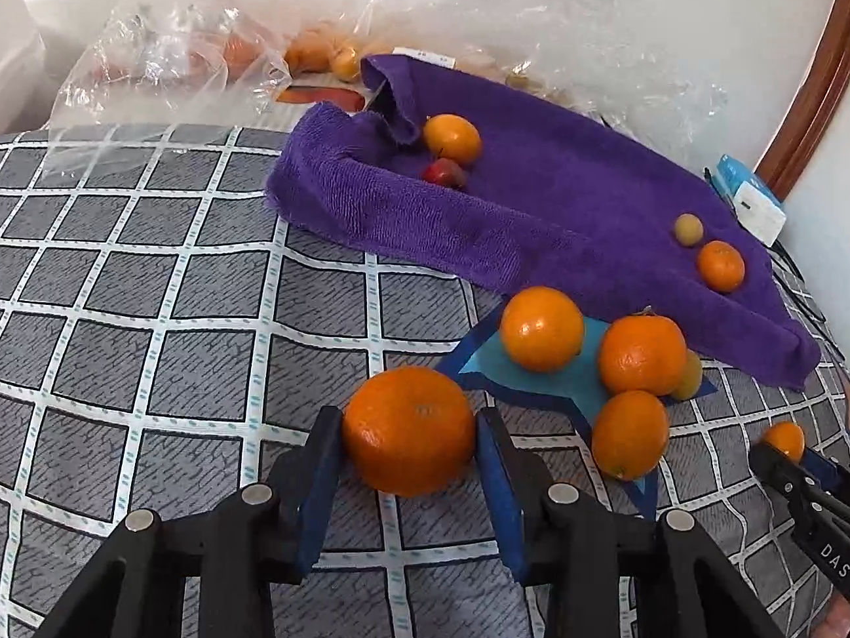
How wide is the orange near <409, 420> where the fingers would close on it?
a) 1.4 inches
b) 1.0 inches
c) 3.2 inches
d) 2.1 inches
a) 1.4 inches
What depth does the camera see the purple towel near <566, 204> at?
a) 4.8 inches
b) 9.8 inches
c) 2.3 inches
d) 20.0 inches
b) 9.8 inches
Straight-line distance, the orange near <409, 420> to the purple towel near <566, 204>?
a) 15.3 inches
b) 8.1 inches
b) 8.1 inches
